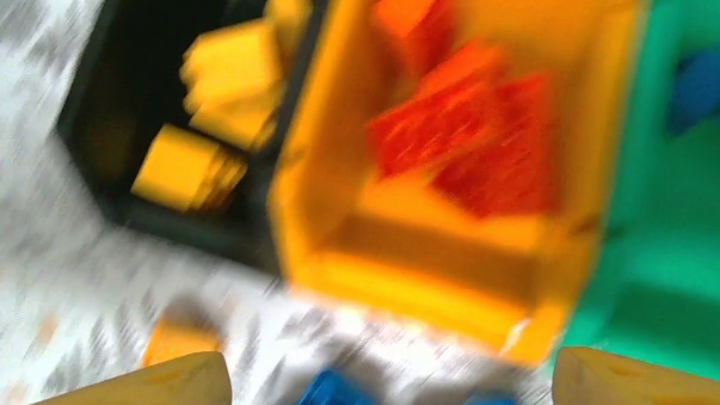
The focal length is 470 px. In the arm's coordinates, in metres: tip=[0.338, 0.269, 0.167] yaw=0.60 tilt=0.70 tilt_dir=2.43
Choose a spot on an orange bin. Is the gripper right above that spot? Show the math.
Orange bin: pixel (418, 278)
Where the gripper would land: (447, 333)
Error right in the image ≈ -0.010 m
Error up in the image ≈ 0.024 m
Image right, in the arm's axes = (cos(yaw), sin(yaw)) = (cos(0.60), sin(0.60)) = (0.825, 0.565)
Image up, in the arm's axes = (-sin(yaw), cos(yaw)) = (-0.565, 0.825)
Move = error right * image right + error up * image up = -0.010 * (0.825, 0.565) + 0.024 * (-0.565, 0.825) = (-0.022, 0.014) m
Target = tip + move = (0.338, 0.269) + (-0.022, 0.014) = (0.316, 0.283) m
Distance to move = sqrt((-0.022)^2 + 0.014^2) = 0.026 m
Lined up (within 0.02 m)? 0.026 >= 0.02, so no
